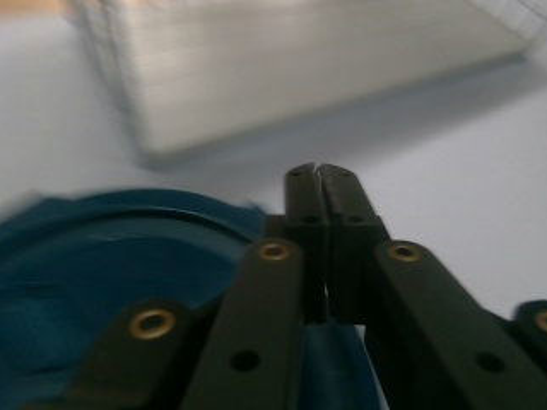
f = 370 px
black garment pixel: not found
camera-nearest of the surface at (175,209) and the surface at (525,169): the surface at (175,209)
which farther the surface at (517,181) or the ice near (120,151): not found
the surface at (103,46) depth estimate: 27.3 cm
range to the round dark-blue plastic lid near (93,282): 10.9 cm
